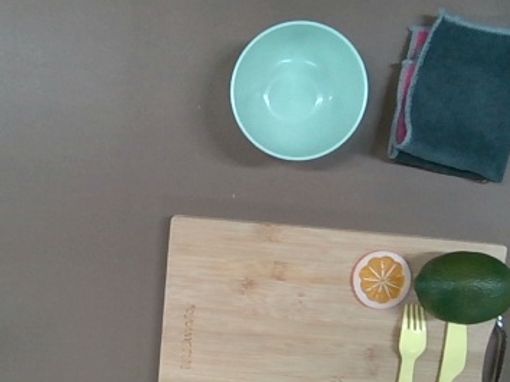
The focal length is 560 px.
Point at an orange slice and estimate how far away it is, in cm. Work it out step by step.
Location: (383, 273)
Opposite edges: (352, 279), (409, 279)
Apparent span = 409 - 352 = 57 px
Actual span ~ 5.6 cm
Distance from the camera = focal length * actual span / apparent span = 560 * 5.6 / 57 = 55.0 cm
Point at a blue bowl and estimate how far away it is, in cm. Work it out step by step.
Location: (300, 85)
Opposite edges: (298, 20), (298, 159)
Apparent span = 159 - 20 = 139 px
Actual span ~ 12.1 cm
Distance from the camera = focal length * actual span / apparent span = 560 * 12.1 / 139 = 48.7 cm
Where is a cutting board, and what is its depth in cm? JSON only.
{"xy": [271, 345], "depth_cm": 56.4}
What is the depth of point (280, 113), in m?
0.534
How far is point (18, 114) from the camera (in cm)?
55.9
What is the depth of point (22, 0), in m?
0.545
